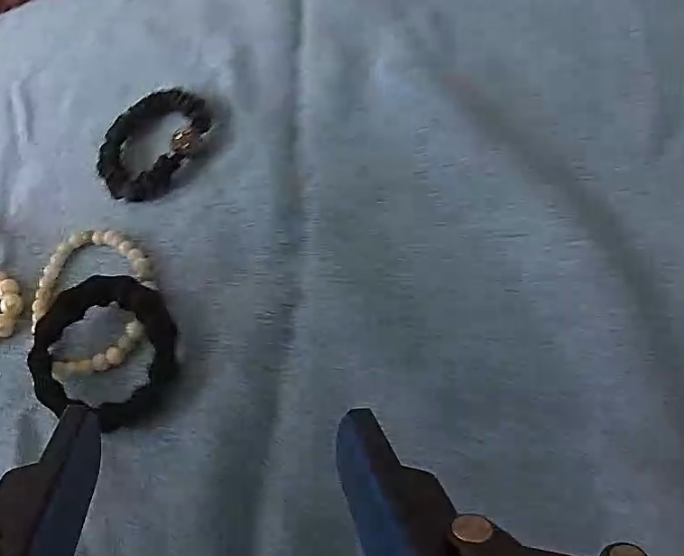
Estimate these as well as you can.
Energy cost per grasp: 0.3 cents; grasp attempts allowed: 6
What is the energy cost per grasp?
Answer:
0.3 cents
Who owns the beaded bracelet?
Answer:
Can't tell from the photo
Please report the distance between the lens and the bead at (154, 143). Give it in meters. Reply in plain English.
Answer:
It's about 0.226 meters away.
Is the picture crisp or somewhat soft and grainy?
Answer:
Somewhat soft and grainy
Along the viewing direction, how far away is the black scrunchie at (105, 351) in meters? Reply in plain English.
Answer:
Its depth is about 0.175 meters.
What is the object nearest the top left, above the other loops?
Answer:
It is a dark hair tie or scrunchie-like band with a small shiny ornament on it.
Which one's further back, the spot at pixel (559, 69) or the spot at pixel (21, 523)? Reply in plain English.
Answer:
The spot at pixel (559, 69) is further away.
